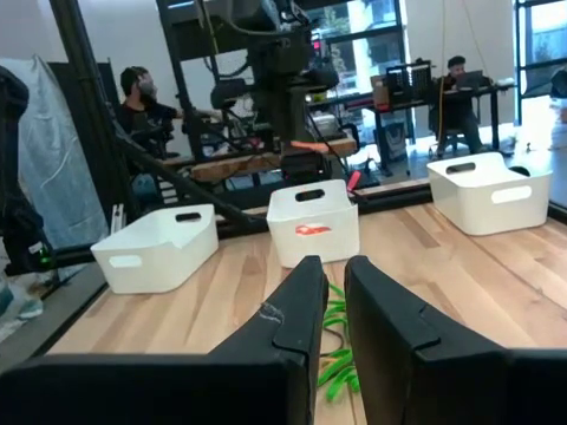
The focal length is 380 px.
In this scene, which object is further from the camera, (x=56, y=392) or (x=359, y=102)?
(x=359, y=102)

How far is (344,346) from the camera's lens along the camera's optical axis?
1.266 feet

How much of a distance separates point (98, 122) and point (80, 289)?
306 millimetres

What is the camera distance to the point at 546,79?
3760 millimetres

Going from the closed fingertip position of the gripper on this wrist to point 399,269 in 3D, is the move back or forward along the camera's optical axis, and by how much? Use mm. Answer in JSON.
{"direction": "forward", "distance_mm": 408}

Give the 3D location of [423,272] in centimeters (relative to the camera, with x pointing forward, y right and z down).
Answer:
(50.0, 18.5, 7.9)

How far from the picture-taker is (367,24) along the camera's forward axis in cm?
371.8

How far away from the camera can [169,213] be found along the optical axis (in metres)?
0.766

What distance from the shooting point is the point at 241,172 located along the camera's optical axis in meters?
1.752

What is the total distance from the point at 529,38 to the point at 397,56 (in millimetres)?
1340

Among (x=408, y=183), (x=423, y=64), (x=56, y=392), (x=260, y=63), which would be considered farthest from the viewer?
(x=423, y=64)

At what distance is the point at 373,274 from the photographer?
0.298 ft

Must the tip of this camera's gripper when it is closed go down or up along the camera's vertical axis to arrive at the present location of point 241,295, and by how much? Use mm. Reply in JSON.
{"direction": "down", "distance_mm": 96}

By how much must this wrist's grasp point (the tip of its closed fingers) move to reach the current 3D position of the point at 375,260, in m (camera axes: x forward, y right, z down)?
(0.451, 0.118, 0.051)

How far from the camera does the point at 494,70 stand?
148.26 inches

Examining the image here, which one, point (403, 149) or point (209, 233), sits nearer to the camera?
point (209, 233)

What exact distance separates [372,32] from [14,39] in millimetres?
2996

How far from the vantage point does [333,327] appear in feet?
1.379

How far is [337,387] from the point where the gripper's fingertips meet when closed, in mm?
262

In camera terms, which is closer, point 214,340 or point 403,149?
point 214,340

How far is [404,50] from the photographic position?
374.1 centimetres

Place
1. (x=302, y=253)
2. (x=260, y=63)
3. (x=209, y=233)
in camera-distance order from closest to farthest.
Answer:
1. (x=260, y=63)
2. (x=302, y=253)
3. (x=209, y=233)

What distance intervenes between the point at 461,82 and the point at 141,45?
2.857 metres

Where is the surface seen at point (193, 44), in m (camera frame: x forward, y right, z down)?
(2.577, -0.595, -1.114)

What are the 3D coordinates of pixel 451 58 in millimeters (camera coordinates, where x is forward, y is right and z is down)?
(3548, 1593, -1458)

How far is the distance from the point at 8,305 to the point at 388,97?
3.117m

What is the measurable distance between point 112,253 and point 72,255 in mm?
197
